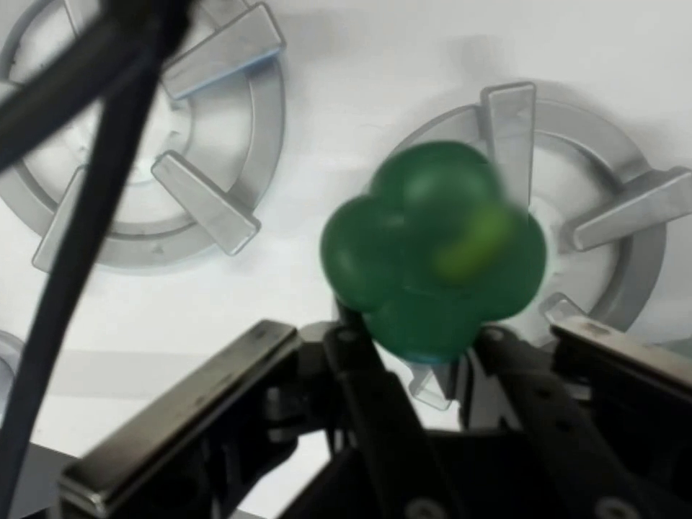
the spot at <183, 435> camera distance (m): 0.090
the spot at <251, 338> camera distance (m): 0.122
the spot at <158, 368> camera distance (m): 0.250
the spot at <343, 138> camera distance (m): 0.225
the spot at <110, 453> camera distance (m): 0.085
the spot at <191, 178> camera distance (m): 0.202
